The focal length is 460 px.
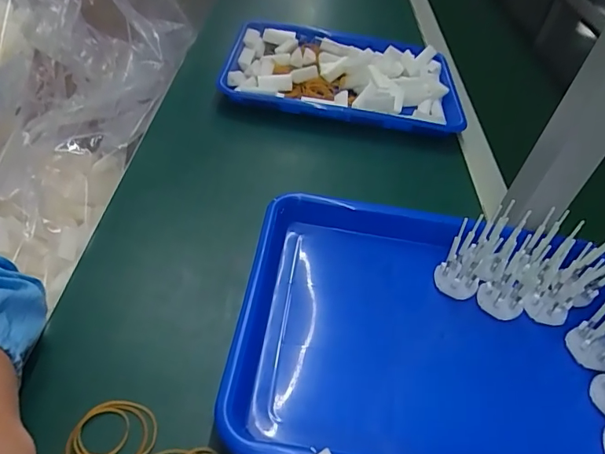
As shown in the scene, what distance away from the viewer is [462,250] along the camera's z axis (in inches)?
16.13

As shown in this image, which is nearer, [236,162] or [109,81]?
[236,162]

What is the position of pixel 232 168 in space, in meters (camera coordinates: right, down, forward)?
(-0.081, -0.067, 0.533)

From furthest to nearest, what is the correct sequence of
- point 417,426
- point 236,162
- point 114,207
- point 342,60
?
point 342,60 → point 236,162 → point 114,207 → point 417,426

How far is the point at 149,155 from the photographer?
1.725 ft

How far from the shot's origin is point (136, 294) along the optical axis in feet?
1.35

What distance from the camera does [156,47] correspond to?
55.6cm

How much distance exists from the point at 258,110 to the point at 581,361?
1.466ft

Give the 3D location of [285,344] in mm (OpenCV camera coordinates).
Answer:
(-13, 91, 357)

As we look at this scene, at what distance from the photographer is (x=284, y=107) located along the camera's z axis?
1.973ft

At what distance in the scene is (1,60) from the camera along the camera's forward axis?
0.49 m

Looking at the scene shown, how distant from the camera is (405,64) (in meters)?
0.71

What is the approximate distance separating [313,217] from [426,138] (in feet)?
0.79

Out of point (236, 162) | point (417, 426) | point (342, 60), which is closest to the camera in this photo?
point (417, 426)

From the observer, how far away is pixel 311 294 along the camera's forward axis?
1.292 feet

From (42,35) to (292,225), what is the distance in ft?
1.18

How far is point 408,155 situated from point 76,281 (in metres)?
0.41

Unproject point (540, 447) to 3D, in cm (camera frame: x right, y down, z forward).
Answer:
(18.5, 17.1, 35.9)

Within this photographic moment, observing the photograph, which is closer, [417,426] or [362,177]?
[417,426]

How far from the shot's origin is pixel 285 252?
432mm

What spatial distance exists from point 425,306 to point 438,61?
18.48 inches

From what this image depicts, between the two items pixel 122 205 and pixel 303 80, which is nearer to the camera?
pixel 122 205

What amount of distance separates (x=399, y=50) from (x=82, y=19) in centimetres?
46.1
